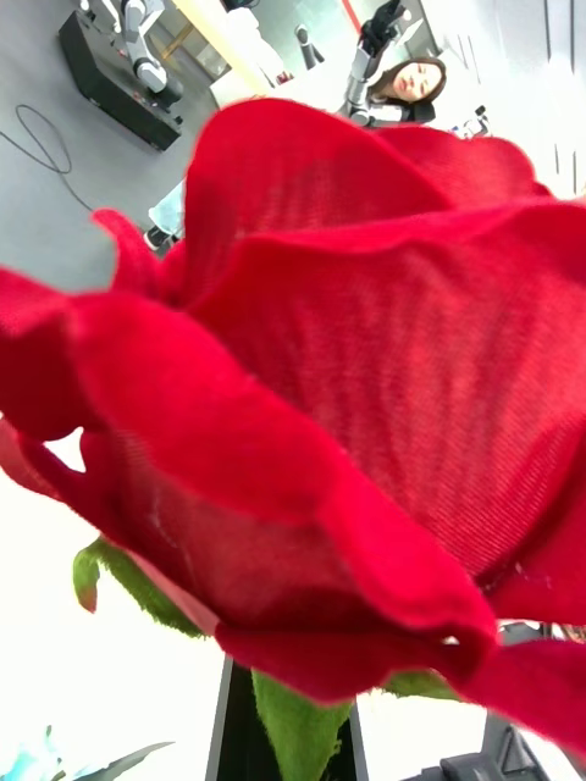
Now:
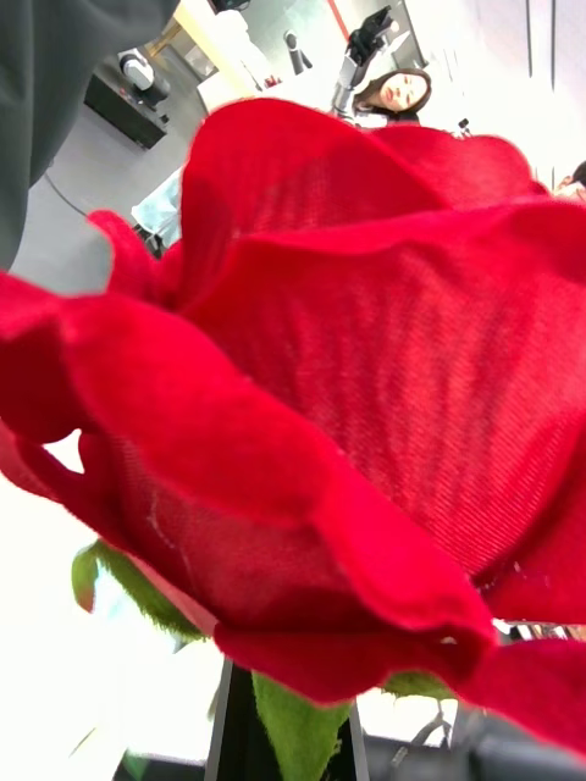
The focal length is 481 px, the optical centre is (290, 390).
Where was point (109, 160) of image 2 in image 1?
[125, 163]
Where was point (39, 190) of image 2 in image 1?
[56, 195]
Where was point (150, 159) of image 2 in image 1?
[165, 160]
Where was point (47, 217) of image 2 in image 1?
[65, 222]
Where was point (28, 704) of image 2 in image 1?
[58, 699]
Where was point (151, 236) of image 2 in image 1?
[169, 237]
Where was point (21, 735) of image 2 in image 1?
[52, 728]
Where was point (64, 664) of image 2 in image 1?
[91, 660]
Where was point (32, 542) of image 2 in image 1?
[58, 541]
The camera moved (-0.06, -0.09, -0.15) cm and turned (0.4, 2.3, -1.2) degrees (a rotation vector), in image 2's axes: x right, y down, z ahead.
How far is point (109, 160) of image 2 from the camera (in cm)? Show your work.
Match in image 1: (125, 163)
Lens distortion: small
With the camera's turn undone = (125, 163) rotated by (-0.4, -2.3, 1.2) degrees = (109, 160)
Disparity in x = 109 - 109 = 0 px, too small to triangulate
Estimated depth: about 268.7 cm
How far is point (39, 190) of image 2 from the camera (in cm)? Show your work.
Match in image 1: (56, 195)
Lens distortion: small
With the camera's turn undone = (56, 195) rotated by (-0.4, -2.3, 1.2) degrees = (37, 190)
Disparity in x = 37 - 39 = -2 px, too small to triangulate
Estimated depth: about 200.6 cm
